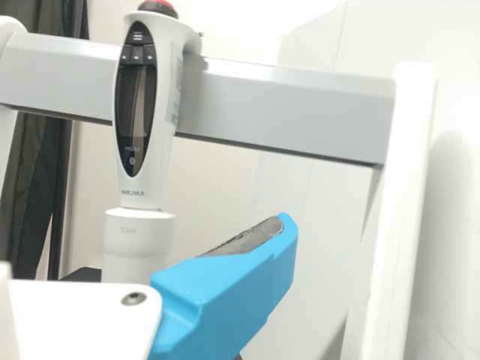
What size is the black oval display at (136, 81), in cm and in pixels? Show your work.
Physical span ≈ 7.5 cm
Endpoints: (130, 175), (140, 23)
Apparent span = sqrt((140 - 130)^2 + (175 - 23)^2) = 152 px
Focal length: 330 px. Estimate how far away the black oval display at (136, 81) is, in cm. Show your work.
Depth = focal length * physical span / apparent span = 330 * 7.5 / 152 = 16.3 cm
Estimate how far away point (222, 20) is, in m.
0.951
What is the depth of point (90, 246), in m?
1.078
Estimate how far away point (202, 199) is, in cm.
99.3
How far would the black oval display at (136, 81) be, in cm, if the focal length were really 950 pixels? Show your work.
Depth = focal length * physical span / apparent span = 950 * 7.5 / 152 = 46.9 cm
